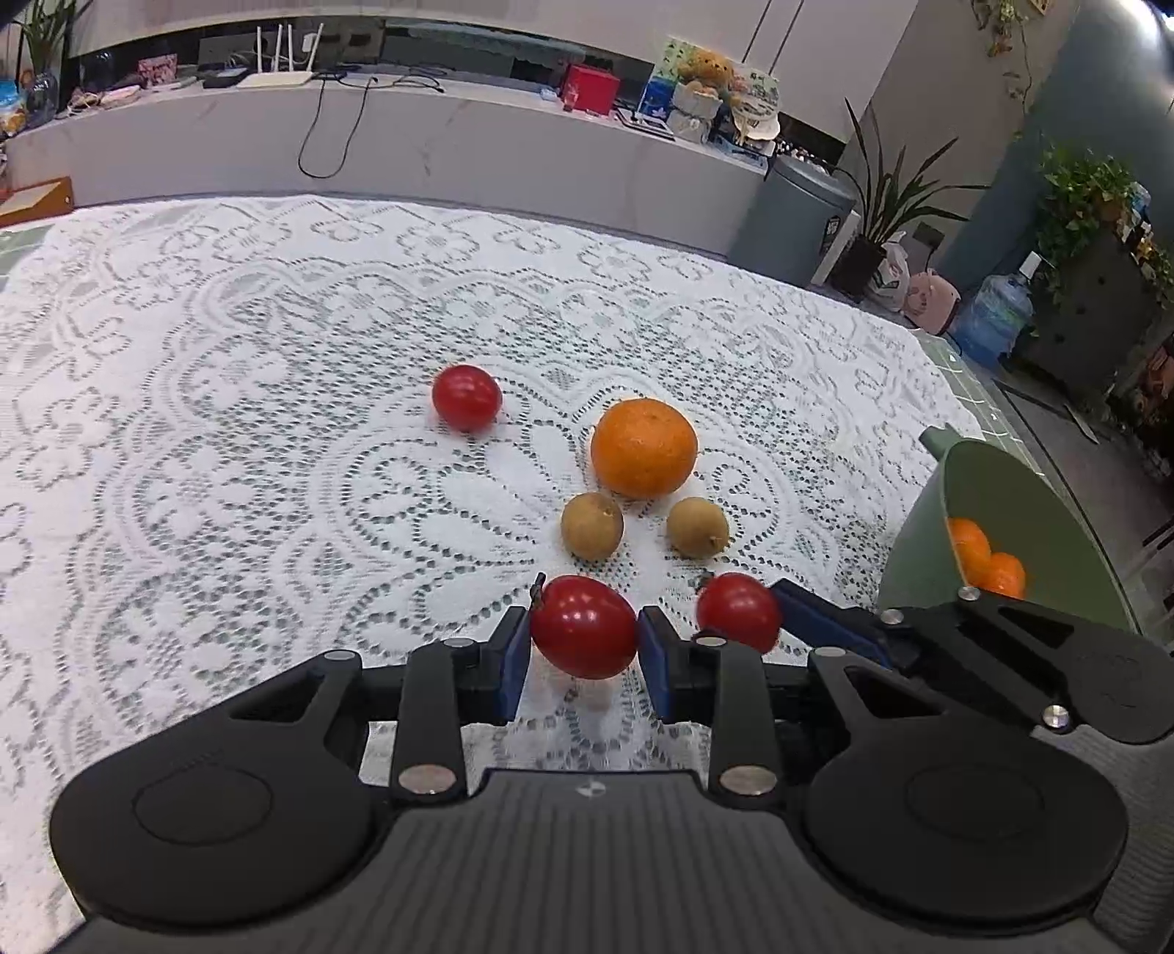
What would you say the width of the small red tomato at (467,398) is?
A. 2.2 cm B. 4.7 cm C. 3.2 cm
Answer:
C.
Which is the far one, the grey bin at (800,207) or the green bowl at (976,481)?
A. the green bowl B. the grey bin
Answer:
B.
